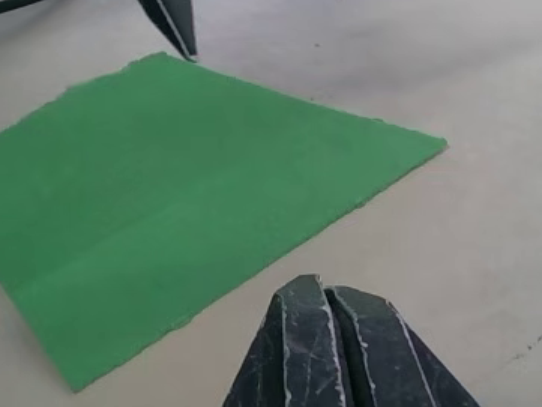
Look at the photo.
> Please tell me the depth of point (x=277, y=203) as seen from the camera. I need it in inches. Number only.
7.4
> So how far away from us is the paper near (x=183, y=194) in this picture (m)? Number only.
0.186
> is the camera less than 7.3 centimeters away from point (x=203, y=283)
Nope.
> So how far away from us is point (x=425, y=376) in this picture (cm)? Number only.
6.8
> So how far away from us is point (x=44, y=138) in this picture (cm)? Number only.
21.6
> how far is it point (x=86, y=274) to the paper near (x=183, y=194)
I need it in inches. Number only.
1.6
